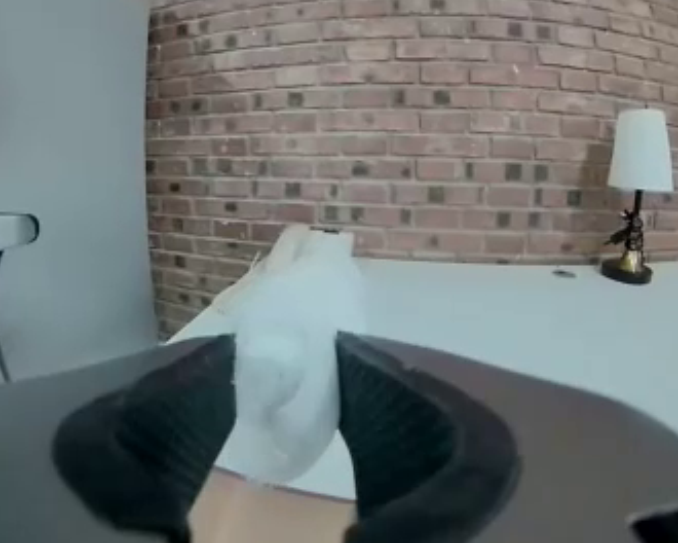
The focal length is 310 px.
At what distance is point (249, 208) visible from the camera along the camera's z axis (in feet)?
2.63

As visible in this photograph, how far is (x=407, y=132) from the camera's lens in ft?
2.29

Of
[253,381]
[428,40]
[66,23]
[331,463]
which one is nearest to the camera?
[253,381]

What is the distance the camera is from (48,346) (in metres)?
0.49

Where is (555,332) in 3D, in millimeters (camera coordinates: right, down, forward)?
(353, 113, 485)

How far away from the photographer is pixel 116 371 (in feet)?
0.24

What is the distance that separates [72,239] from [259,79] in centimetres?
60.1

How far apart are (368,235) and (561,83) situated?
63.0 centimetres

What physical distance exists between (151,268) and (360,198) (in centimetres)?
70.4

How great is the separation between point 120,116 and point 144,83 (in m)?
0.14

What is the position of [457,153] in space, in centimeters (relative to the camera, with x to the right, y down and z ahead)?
(29.4, -27.1, 70.4)

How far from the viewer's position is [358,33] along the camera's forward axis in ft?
2.02

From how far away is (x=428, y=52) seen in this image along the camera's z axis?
620 millimetres

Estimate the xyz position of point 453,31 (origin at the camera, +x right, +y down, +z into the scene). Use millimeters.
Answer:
(301, -550, 595)

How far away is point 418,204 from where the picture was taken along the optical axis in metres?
0.76

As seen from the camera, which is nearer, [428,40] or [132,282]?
[428,40]

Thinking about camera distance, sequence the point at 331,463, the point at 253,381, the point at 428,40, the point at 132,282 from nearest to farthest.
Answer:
the point at 253,381 < the point at 331,463 < the point at 428,40 < the point at 132,282

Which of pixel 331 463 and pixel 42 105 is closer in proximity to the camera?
pixel 331 463

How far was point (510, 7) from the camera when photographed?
1.821 ft

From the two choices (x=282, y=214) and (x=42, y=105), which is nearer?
(x=42, y=105)

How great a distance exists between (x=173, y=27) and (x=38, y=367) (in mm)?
943

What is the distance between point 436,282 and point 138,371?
656mm

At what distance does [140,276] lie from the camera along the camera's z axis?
793 mm
